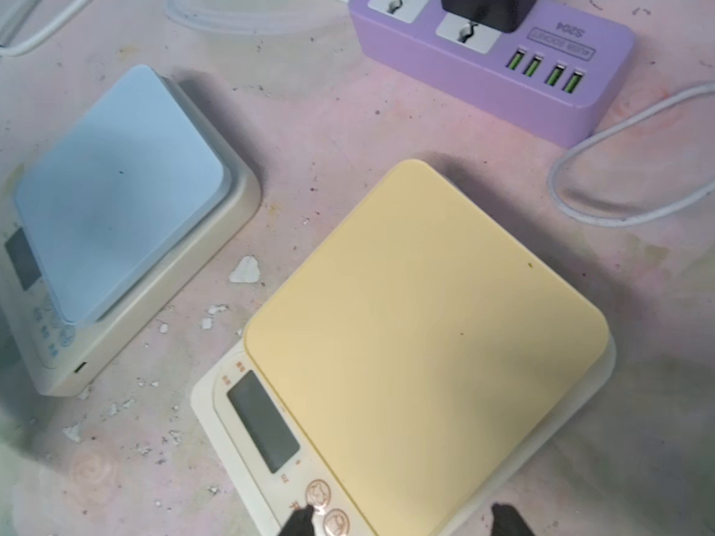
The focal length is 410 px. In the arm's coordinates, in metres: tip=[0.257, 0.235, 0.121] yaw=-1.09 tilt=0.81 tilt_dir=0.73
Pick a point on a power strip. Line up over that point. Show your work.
Power strip: at (544, 76)
Spot straight below the gripper: (443, 485)
Gap right in the image ≈ 0.055 m
Gap up in the image ≈ 0.177 m
Image right, in the arm's axes = (cos(yaw), sin(yaw)) = (cos(-1.09), sin(-1.09)) = (0.462, -0.887)
Image up, in the arm's axes = (-sin(yaw), cos(yaw)) = (0.887, 0.462)
Move = gap right × image right + gap up × image up = 0.055 × (0.462, -0.887) + 0.177 × (0.887, 0.462) = (0.182, 0.033) m
New position = tip + move = (0.257, 0.235) + (0.182, 0.033) = (0.439, 0.268) m
Distance to move = √(0.182² + 0.033²) = 0.185 m
Lined up already (within 0.02 m)? 0.185 ≥ 0.02, so no
